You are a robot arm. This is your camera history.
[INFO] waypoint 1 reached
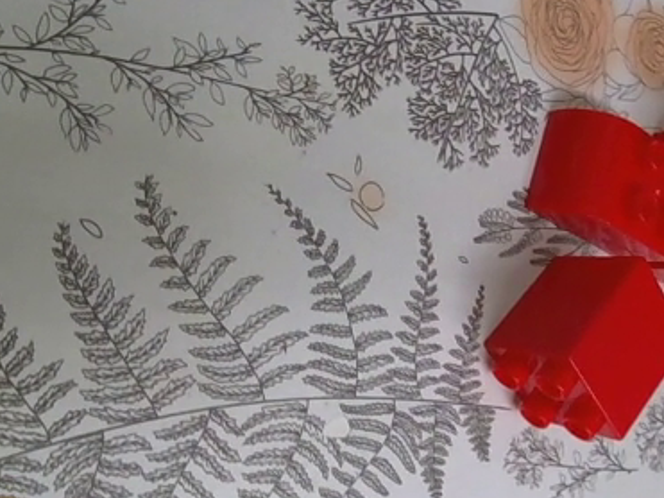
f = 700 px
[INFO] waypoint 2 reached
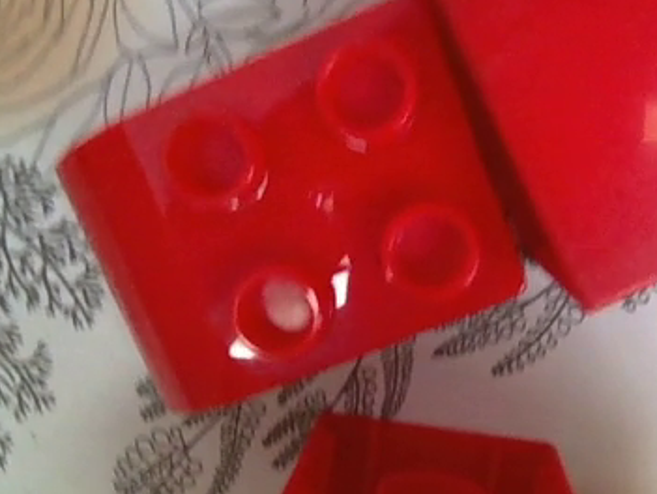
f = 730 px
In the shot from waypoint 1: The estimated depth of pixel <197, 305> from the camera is 15.5 cm.
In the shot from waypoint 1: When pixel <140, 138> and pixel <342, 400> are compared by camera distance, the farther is pixel <342, 400>.
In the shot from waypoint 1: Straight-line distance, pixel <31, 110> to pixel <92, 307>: 4.1 cm.
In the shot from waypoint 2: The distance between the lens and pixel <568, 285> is 6.1 cm.
